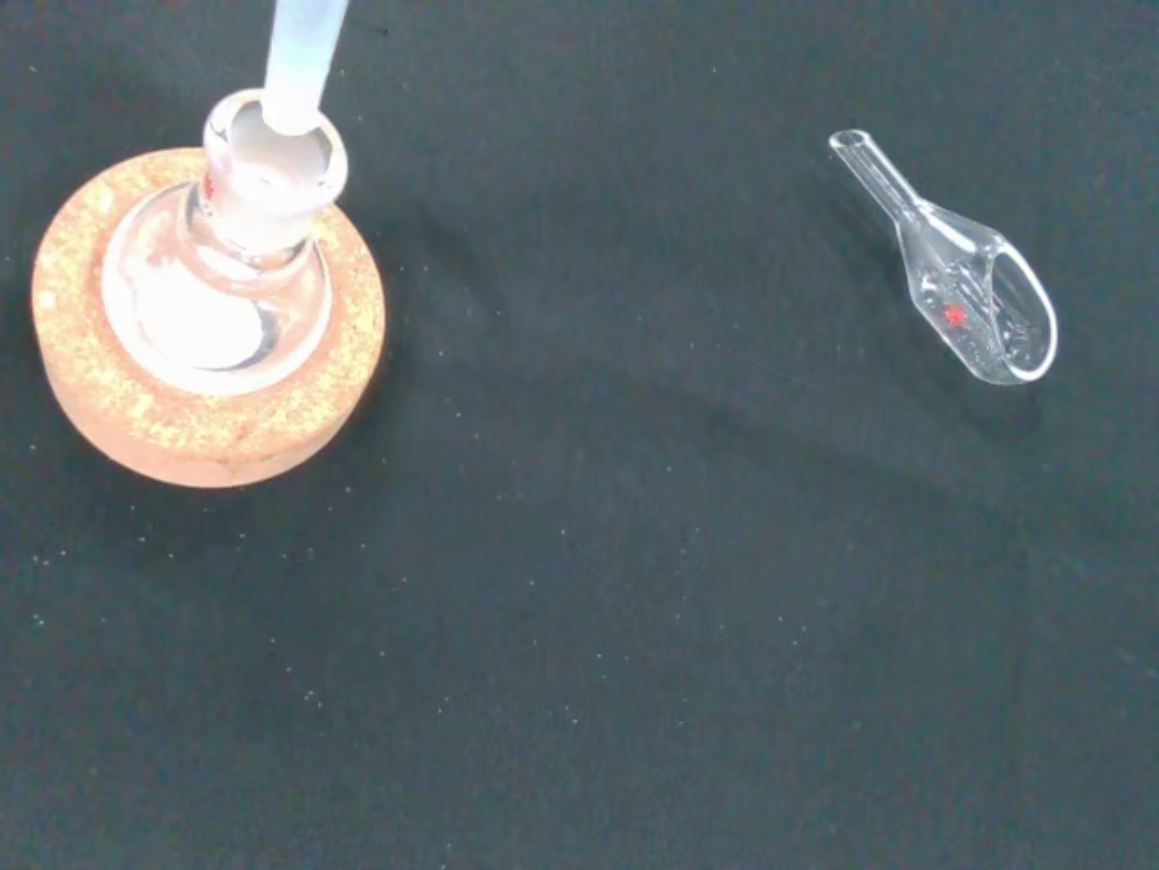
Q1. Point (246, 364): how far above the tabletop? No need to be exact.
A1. 1 inch

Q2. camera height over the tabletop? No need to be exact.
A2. 11 inches

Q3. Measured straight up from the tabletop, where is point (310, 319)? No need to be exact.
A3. 1 inch

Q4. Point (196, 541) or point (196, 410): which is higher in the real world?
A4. Point (196, 410)

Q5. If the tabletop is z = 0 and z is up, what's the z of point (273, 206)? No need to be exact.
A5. 3 inches

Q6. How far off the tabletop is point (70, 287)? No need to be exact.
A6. 1 inch

